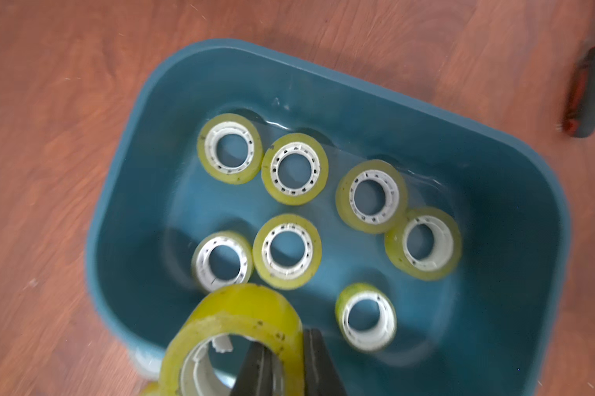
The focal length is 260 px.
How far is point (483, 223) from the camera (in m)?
0.191
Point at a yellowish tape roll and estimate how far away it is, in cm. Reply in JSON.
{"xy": [227, 125], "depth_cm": 19.4}
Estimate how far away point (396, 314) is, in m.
0.198
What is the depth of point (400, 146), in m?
0.185
